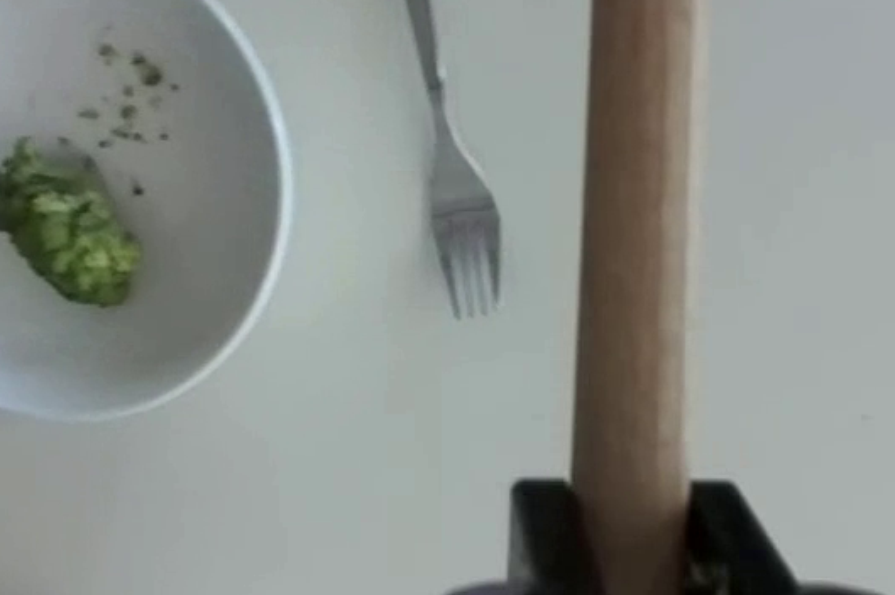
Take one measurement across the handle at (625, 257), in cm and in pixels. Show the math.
Real span ~ 1.3 cm
Edge pixels: (582, 256), (685, 259)
Apparent span = sqrt((685 - 582)**2 + (259 - 256)**2) = 103 px
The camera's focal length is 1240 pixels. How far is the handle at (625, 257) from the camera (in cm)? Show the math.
Depth = focal length * real span / apparent span = 1240 * 1.3 / 103 = 15.7 cm
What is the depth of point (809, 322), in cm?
46.8
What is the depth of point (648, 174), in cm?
15.6
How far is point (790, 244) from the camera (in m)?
0.462
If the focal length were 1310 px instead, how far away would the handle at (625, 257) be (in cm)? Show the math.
Depth = focal length * real span / apparent span = 1310 * 1.3 / 103 = 16.5 cm
